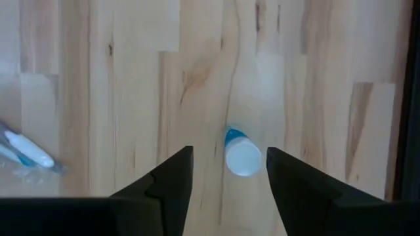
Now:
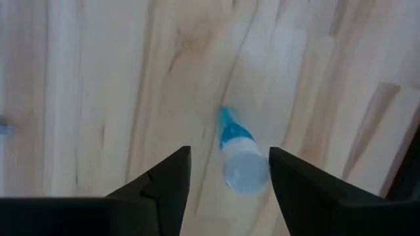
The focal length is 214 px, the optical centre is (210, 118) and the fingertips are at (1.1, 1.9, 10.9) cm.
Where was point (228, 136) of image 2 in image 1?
[229, 138]
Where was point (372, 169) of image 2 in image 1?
[371, 163]
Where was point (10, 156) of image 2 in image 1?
[63, 187]
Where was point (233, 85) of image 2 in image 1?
[233, 106]
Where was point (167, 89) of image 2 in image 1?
[181, 117]
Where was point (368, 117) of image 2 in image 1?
[353, 114]
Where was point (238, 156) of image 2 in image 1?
[236, 149]
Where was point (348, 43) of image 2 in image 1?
[319, 57]
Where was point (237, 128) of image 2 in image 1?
[236, 132]
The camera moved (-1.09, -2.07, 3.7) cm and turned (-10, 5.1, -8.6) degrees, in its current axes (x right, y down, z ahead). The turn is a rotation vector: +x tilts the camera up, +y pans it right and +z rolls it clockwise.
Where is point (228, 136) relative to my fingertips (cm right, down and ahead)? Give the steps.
In image 1: (229, 138)
Lens distortion: small
Corrected for the turn = (229, 138) rotated by (10, -5.1, 8.6) degrees = (210, 102)
Shift in y = 102 - 136 = -34 px
Pixels from centre = 102 - 118 = -16 px
Depth = (focal length * move down - pixels from centre * move ahead) / shift = (214 * (-2.07) - (-16) * 3.7) / (-34) = (-442.98 - (-59.2)) / (-34) = -383.78 / (-34) = 11.3 cm
Right of the camera = (x - centre x) * depth / focal length = (228 - 210) * 11.3 / 214 = 1.0 cm
Down from the camera = (y - centre y) * depth / focal length = (136 - 118) * 11.3 / 214 = 1.0 cm
Offset = (right, down, depth) - fingertips = (1.0, 1.0, 11.3) - (1.1, 1.9, 10.9) = (-0.1, -0.9, 0.4) cm
Between the fingers? maybe
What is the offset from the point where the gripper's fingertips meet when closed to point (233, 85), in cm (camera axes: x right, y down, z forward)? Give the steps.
In image 1: (233, 106)
Lens distortion: small
Corrected for the turn = (233, 106) rotated by (10, -5.1, 8.6) degrees = (219, 70)
Shift in y = 70 - 85 = -15 px
Pixels from centre = 70 - 118 = -48 px
Depth = (focal length * move down - pixels from centre * move ahead) / shift = (214 * (-2.07) - (-48) * 3.7) / (-15) = (-442.98 - (-177.6)) / (-15) = -265.38 / (-15) = 17.7 cm
Right of the camera = (x - centre x) * depth / focal length = (233 - 210) * 17.7 / 214 = 1.9 cm
Down from the camera = (y - centre y) * depth / focal length = (85 - 118) * 17.7 / 214 = -2.7 cm
Offset = (right, down, depth) - fingertips = (1.9, -2.7, 17.7) - (1.1, 1.9, 10.9) = (0.8, -4.6, 6.8) cm
Between the fingers? no
